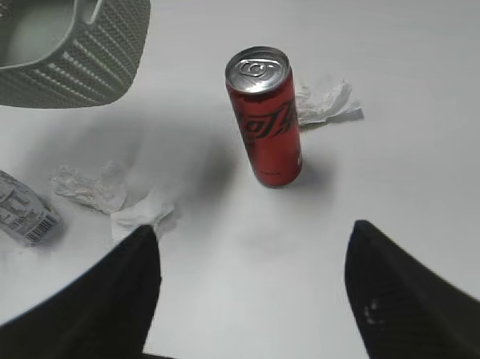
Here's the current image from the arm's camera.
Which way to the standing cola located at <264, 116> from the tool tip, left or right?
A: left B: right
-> B
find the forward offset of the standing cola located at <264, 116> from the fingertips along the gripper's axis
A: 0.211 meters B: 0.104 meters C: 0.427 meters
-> A
